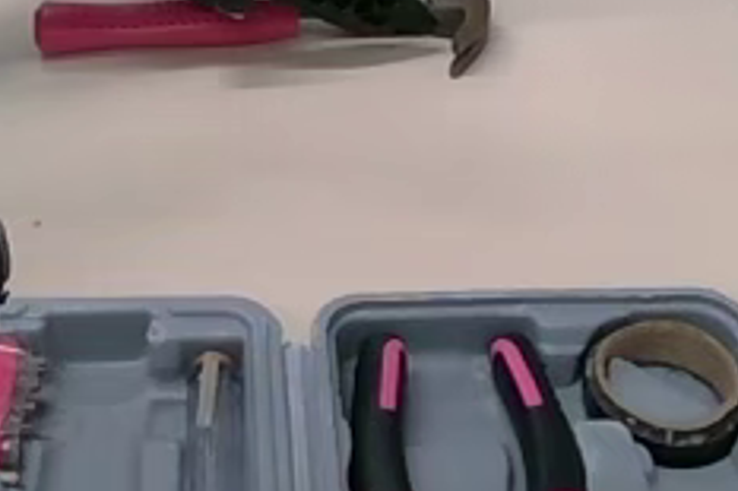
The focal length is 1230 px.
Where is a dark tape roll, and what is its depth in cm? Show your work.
Location: (660, 343)
Edge pixels: (596, 334), (737, 436)
Size in the image = sqrt((737 - 596)^2 + (436 - 334)^2) = 174 px
Physical size ≈ 4.3 cm
Depth = focal length * physical size / size in the image = 1230 * 4.3 / 174 = 30.4 cm
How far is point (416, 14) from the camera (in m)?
0.470
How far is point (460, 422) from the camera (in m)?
0.305
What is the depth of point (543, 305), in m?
0.331
